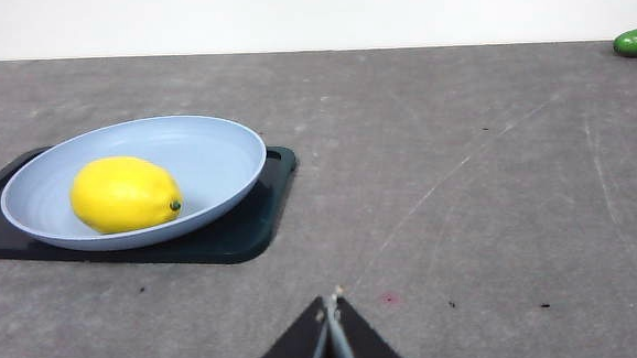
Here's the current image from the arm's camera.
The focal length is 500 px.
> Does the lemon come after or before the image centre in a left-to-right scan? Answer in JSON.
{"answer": "before"}
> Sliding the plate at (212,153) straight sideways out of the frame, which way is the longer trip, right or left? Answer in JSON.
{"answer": "right"}
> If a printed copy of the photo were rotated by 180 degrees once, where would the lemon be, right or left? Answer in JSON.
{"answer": "right"}
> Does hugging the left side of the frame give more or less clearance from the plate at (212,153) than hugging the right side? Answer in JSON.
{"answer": "less"}
